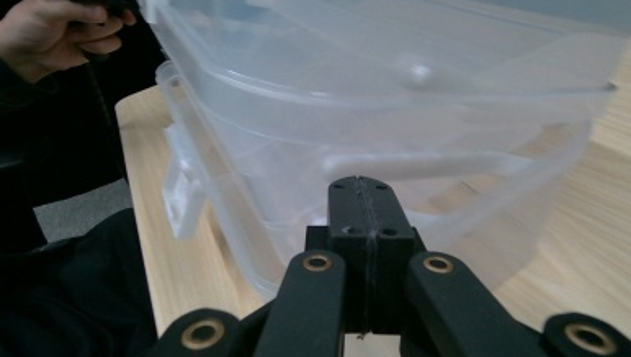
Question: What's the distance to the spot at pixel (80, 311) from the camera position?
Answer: 35.3 centimetres

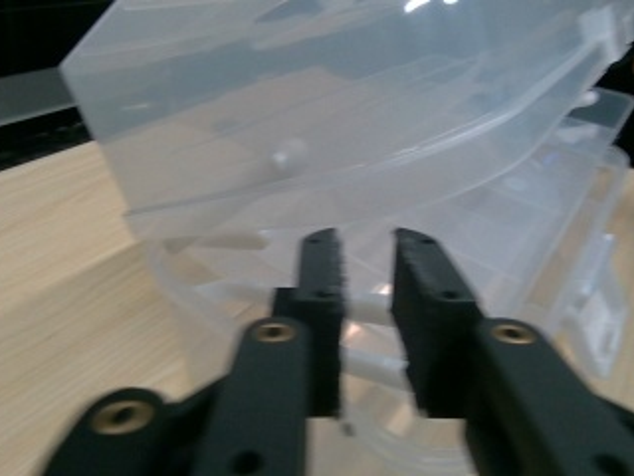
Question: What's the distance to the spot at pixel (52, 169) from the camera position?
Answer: 47.0 centimetres

